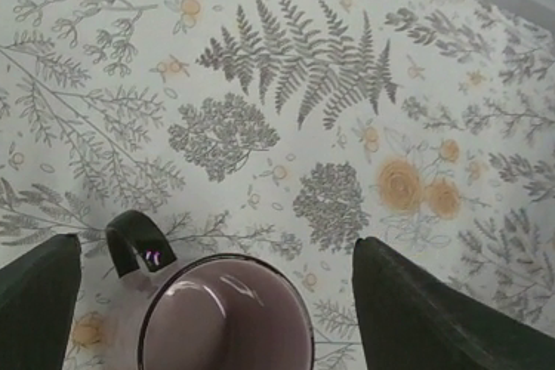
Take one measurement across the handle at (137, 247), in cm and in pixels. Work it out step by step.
Real size ~ 3.1 cm
Edge pixels: (121, 214), (150, 273)
Size in pixels = sqrt((150 - 121)**2 + (273 - 214)**2) = 66 px
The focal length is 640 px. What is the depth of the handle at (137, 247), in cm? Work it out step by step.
Depth = focal length * real size / size in pixels = 640 * 3.1 / 66 = 30.1 cm
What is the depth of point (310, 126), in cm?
43.3
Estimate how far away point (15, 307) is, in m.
0.104
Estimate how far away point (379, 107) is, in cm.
46.1
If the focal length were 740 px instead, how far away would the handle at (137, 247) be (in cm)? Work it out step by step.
Depth = focal length * real size / size in pixels = 740 * 3.1 / 66 = 34.8 cm
